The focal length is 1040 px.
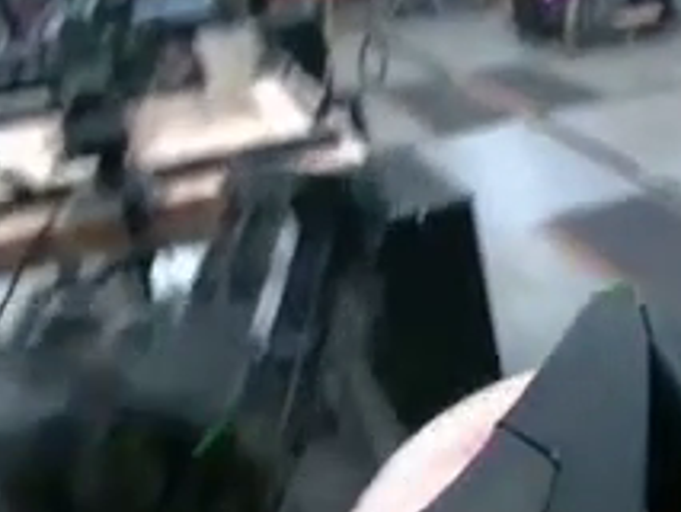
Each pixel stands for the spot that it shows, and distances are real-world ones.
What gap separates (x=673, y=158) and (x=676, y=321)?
13.690ft

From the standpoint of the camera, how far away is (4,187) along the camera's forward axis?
192.8 cm

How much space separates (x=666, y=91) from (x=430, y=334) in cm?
306.4

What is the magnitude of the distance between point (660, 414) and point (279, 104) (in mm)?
2146

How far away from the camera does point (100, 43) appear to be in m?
1.79

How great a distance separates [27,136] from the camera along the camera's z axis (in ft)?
7.47

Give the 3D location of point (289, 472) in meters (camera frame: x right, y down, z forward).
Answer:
(-0.020, 0.099, 0.507)

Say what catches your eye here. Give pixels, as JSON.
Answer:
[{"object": "pink skin", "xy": [417, 481]}]

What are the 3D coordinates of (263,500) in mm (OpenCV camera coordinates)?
(-30, 107, 485)

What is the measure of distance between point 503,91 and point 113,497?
516.1 centimetres

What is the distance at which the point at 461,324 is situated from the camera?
2.39 m

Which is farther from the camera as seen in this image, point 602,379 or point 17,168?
point 17,168

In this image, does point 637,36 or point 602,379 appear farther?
point 637,36

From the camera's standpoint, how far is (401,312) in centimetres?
236.2

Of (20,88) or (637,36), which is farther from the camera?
(637,36)

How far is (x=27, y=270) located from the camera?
174.8 cm

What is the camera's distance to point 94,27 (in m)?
1.82

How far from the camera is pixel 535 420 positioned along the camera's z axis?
0.250 ft
